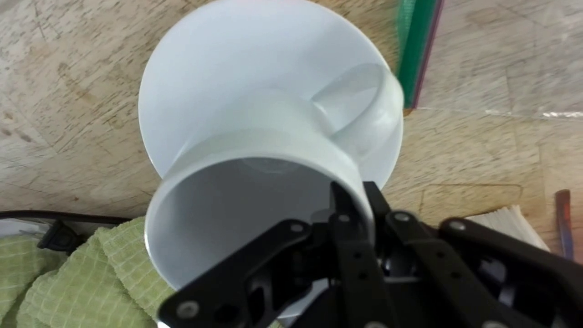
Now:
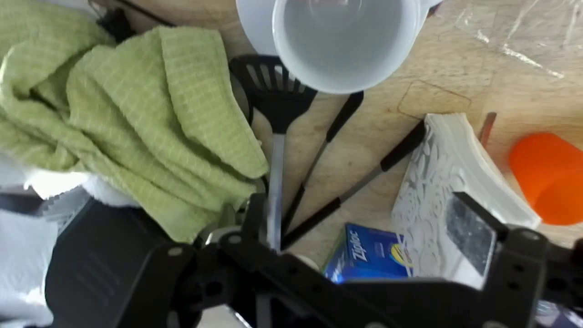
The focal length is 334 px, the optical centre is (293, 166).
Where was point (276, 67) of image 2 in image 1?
hidden
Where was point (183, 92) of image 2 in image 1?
[145, 293]
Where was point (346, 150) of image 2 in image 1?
hidden
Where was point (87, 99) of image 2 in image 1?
out of view
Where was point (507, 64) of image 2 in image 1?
[555, 129]
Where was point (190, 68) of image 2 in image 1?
[145, 264]
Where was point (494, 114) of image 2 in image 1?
[566, 191]
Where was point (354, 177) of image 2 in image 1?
hidden
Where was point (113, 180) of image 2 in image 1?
out of view
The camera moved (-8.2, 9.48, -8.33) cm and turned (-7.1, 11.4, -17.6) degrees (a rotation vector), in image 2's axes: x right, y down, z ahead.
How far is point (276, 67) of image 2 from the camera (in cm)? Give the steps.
In image 1: hidden, so can't triangulate
Estimated depth ≈ 30.8 cm
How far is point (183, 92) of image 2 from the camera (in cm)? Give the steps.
In image 1: (145, 293)
Lens distortion: small
Without the rotation = (145, 293) rotated by (7.1, -11.4, 17.6) degrees = (34, 196)
Disparity in x = 34 - 183 = -149 px
Pixels from centre = 34 - 293 = -259 px
Depth = (focal length · move right - pixels from centre · move ahead) / disparity = (334 · (-8.2) - (-259) · (-8.33)) / (-149) = (-2738.8 - 2157.47) / (-149) = -4896.27 / (-149) = 32.9 cm
